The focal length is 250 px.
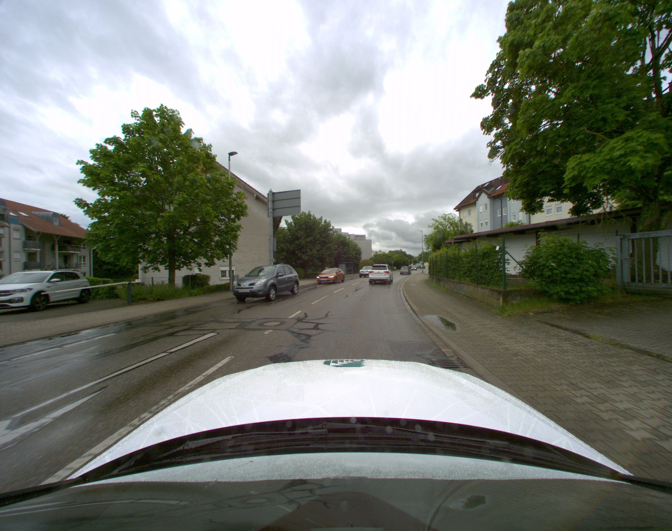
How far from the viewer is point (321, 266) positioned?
112 feet

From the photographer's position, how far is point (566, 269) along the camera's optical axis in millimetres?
6548

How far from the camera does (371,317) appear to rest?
7.49 metres

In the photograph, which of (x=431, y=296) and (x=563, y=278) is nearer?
(x=563, y=278)

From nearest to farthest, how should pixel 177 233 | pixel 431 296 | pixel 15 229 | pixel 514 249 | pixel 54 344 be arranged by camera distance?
pixel 54 344 → pixel 431 296 → pixel 177 233 → pixel 514 249 → pixel 15 229

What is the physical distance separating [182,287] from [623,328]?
16974 millimetres

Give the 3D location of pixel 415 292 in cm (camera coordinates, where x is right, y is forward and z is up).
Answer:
(417, 1393, -157)

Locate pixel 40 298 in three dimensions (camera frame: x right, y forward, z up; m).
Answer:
(-11.44, 9.58, -1.30)

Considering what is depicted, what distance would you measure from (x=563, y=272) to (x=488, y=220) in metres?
44.6

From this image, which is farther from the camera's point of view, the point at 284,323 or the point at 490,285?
the point at 490,285

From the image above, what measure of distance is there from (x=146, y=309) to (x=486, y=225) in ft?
165

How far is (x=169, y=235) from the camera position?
43.2 ft

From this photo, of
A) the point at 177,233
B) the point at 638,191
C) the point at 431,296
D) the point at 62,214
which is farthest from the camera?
the point at 62,214

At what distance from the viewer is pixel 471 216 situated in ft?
165

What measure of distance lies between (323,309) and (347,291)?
20.7 feet

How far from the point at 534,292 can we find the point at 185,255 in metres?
15.4

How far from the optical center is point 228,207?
14.1 meters

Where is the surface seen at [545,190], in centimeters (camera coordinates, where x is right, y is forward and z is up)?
(692, 850, 244)

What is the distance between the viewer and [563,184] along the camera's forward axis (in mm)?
6040

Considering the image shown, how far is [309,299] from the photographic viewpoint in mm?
11499

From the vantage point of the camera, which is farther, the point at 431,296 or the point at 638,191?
the point at 431,296

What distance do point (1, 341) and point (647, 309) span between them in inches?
579

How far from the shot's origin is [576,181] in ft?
20.2
